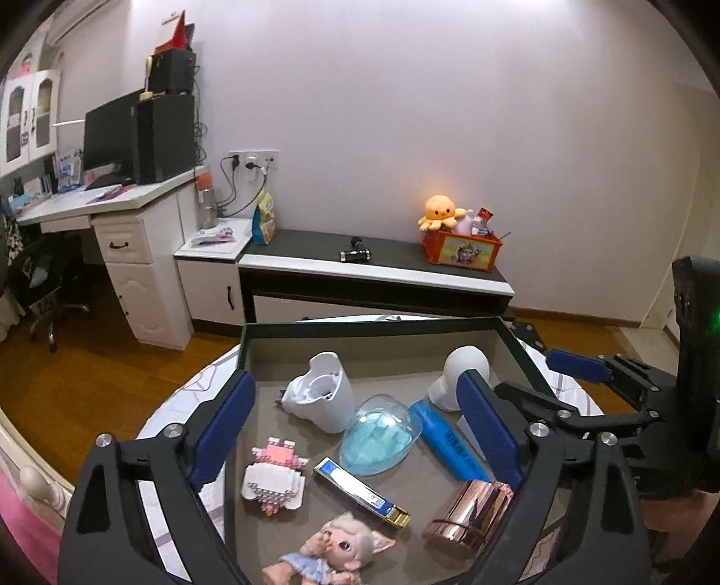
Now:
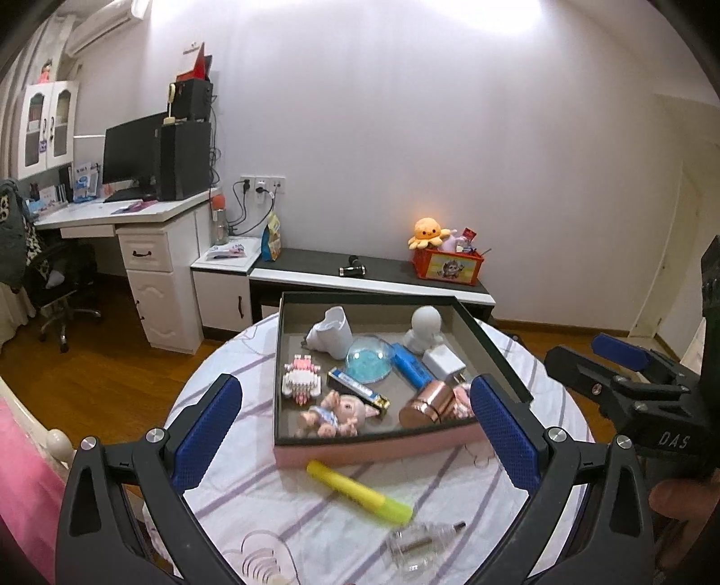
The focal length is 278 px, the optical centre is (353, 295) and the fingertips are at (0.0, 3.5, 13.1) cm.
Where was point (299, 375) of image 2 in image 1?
[269, 474]
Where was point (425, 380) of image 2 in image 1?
[465, 464]
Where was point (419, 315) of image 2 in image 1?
[456, 361]
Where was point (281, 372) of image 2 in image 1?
[244, 459]
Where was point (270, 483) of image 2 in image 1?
out of view
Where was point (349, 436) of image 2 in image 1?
out of view
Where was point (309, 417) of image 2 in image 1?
[281, 572]
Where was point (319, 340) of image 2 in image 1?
[300, 409]
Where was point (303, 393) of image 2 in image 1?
[274, 503]
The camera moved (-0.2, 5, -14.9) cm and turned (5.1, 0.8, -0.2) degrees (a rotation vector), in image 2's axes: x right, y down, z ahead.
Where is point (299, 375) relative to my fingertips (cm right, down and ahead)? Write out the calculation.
In image 1: (269, 474)
Lens distortion: too large to triangulate
Depth by eye ≈ 28.9 cm
Right of the camera ≈ -5.9 cm
Down from the camera ≈ 8.6 cm
Offset = (right, down, depth) - fingertips = (-5.9, 8.6, 28.9) - (0.0, 3.5, 13.1) = (-5.9, 5.1, 15.8) cm
Would the fingertips close on that exact spot? no
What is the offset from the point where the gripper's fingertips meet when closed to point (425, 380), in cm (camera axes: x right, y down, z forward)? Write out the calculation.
In image 1: (465, 464)
Lens distortion: too large to triangulate
Depth by eye ≈ 32.3 cm
Right of the camera ≈ 8.9 cm
Down from the camera ≈ 10.3 cm
Offset = (right, down, depth) - fingertips = (8.9, 10.3, 32.3) - (0.0, 3.5, 13.1) = (8.9, 6.8, 19.2) cm
Would the fingertips close on that exact spot? no
